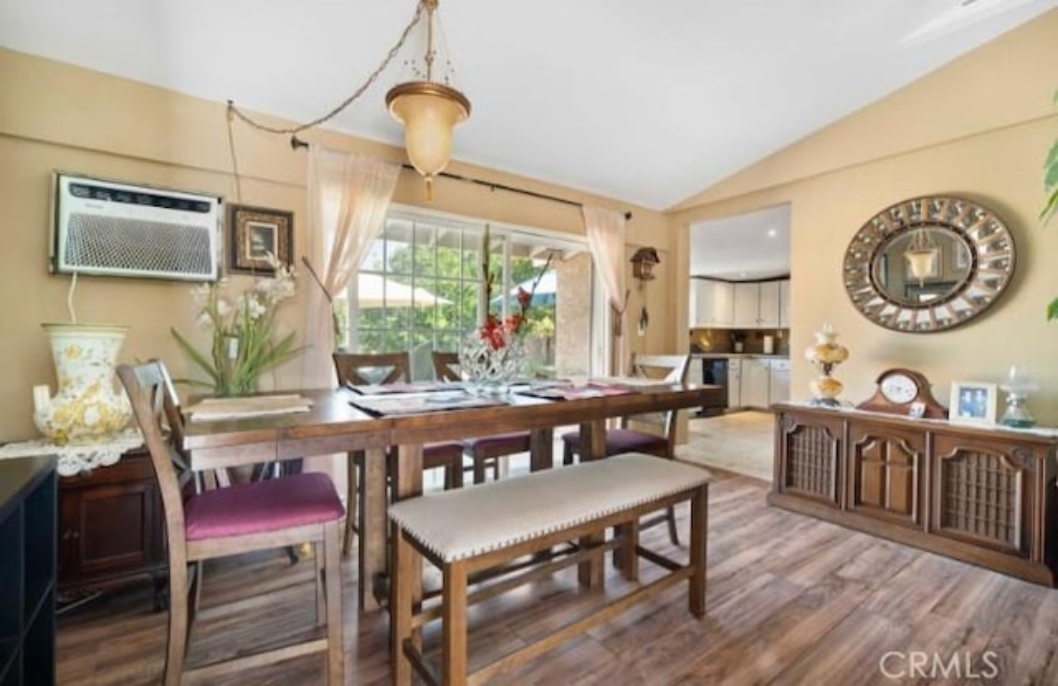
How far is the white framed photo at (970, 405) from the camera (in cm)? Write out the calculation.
Edge pixels: (950, 402), (997, 402)
Physical size ≈ 26.1 cm
Size in pixels = 997 - 950 = 47 px
Focal length ≈ 480 px
Distance = focal length × physical size / size in pixels = 480 × 26.1 / 47 = 266.6 cm
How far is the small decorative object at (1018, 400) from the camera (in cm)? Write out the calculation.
Edge pixels: (1016, 365), (1016, 428)
Physical size ≈ 32.9 cm
Size in pixels = 428 - 365 = 63 px
Distance = focal length × physical size / size in pixels = 480 × 32.9 / 63 = 250.7 cm
